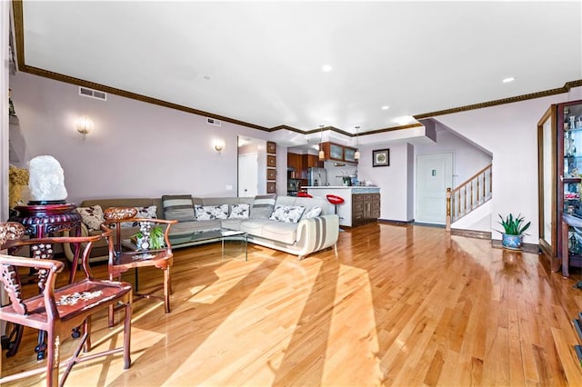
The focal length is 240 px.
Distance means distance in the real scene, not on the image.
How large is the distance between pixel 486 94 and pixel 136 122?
20.4 feet

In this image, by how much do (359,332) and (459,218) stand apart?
5400 mm

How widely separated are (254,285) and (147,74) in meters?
3.35

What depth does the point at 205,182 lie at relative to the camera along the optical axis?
5.34 m

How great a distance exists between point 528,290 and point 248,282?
9.78ft

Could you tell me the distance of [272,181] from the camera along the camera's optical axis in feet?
21.7

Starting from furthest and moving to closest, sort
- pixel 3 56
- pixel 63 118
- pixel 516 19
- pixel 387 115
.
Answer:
pixel 387 115 > pixel 63 118 > pixel 516 19 > pixel 3 56

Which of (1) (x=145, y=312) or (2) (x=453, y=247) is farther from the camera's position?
(2) (x=453, y=247)

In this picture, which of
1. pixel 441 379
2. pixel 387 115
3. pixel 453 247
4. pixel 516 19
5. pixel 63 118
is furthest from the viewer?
pixel 387 115

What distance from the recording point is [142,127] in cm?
440

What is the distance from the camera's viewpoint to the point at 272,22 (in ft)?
7.73

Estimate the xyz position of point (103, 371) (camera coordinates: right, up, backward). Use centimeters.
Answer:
(-110, -104, -140)

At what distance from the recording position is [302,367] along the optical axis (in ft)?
4.73

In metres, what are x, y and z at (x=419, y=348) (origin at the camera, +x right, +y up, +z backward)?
(0.86, -1.04, -1.61)

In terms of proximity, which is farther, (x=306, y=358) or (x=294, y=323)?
(x=294, y=323)

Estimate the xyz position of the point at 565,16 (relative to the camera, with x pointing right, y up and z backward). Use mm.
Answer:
(2631, 1698, -2307)

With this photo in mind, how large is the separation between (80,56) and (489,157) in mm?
8502

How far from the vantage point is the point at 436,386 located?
1300mm

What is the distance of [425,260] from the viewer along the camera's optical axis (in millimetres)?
3590

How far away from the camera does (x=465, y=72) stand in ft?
11.2

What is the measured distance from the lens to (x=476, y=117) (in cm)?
473

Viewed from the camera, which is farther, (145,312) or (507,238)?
(507,238)

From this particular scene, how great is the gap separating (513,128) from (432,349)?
4708mm
